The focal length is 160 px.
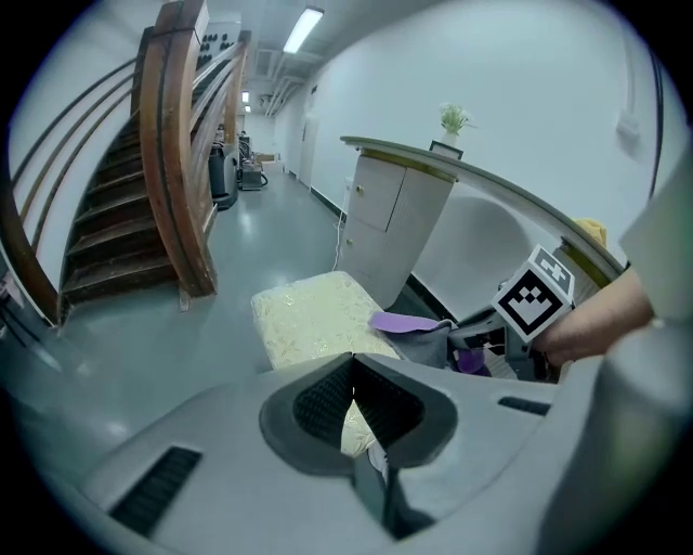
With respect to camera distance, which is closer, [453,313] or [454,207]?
[454,207]

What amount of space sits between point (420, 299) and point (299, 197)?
212.2 centimetres

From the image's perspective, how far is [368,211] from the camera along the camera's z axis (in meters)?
0.573

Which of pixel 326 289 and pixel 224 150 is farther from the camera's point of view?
pixel 224 150

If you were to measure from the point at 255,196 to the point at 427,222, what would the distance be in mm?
2304

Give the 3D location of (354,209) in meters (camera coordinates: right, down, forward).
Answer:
(0.017, -0.253, 0.618)

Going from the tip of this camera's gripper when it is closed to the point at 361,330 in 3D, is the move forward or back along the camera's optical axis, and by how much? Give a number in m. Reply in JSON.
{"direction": "forward", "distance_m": 0.197}

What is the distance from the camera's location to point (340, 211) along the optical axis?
1822mm

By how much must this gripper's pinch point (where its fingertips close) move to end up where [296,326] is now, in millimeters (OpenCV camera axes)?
(-108, 44, 174)

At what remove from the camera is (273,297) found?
1.057ft

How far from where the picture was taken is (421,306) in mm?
1008

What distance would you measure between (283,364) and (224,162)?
2.010 metres

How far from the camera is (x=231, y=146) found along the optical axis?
51.08 inches

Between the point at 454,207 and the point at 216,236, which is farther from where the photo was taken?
the point at 216,236

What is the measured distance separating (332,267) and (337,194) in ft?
3.742

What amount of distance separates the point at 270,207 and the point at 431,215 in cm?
182.1

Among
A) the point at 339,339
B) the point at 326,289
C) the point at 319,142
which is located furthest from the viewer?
the point at 319,142

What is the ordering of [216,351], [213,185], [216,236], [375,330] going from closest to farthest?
[375,330] → [216,351] → [216,236] → [213,185]

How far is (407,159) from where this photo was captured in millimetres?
427

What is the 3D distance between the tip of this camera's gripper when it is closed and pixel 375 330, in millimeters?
215

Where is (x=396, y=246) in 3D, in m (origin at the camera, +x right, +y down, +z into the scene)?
(0.180, -0.106, 0.615)

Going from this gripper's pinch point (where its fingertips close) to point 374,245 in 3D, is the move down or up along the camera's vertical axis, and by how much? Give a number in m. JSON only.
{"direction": "up", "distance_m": 0.165}

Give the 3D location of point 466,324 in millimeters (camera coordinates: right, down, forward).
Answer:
(199, 88, 241)

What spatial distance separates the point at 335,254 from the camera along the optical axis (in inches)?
50.16

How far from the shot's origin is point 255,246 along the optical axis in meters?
1.138

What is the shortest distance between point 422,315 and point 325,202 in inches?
74.73

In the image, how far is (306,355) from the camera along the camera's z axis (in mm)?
250
